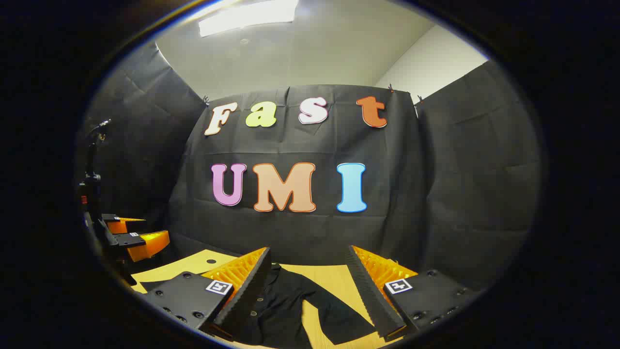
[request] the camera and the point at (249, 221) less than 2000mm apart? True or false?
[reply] true
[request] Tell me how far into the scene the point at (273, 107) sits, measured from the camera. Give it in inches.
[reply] 37.3in
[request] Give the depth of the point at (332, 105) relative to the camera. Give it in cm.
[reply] 87.2cm
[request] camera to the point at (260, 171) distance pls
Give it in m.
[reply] 0.876m
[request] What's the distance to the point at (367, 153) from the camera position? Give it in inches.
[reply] 31.9in
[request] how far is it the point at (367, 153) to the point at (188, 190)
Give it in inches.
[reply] 48.6in
